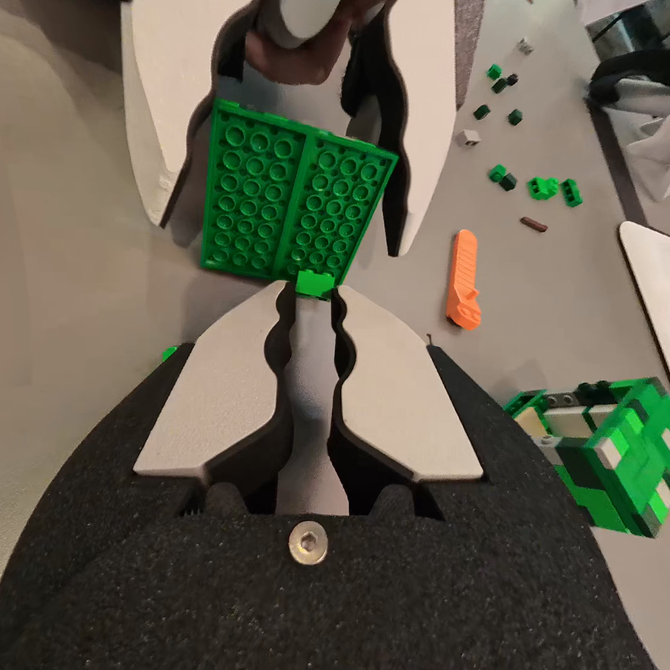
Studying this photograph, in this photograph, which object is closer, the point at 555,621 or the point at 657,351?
the point at 555,621

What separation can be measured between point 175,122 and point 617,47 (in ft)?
16.197

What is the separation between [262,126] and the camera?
0.103 metres

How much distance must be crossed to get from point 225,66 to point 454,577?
0.560 ft

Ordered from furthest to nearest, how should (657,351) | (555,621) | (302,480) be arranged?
(657,351), (302,480), (555,621)

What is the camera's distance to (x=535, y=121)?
0.332 m

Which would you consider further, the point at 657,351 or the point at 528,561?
the point at 657,351

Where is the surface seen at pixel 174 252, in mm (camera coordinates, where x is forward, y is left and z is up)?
(137, 71, 36)

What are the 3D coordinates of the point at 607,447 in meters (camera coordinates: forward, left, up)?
(0.129, -0.096, -0.039)

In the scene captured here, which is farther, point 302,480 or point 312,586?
point 302,480

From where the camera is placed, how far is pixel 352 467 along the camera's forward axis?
2.94 inches

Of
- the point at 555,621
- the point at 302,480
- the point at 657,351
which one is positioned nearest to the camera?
the point at 555,621

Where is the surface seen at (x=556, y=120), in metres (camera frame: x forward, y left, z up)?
(0.356, -0.231, 0.228)

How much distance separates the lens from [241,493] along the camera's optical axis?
7.3 cm

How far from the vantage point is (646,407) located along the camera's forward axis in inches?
5.88

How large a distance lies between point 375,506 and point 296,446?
0.087m

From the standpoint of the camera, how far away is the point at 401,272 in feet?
0.643

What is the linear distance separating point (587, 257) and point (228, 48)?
12.77 inches

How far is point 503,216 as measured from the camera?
0.261 meters

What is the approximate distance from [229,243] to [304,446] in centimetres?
9.0

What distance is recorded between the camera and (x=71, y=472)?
0.060 metres

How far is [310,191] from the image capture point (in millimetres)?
120
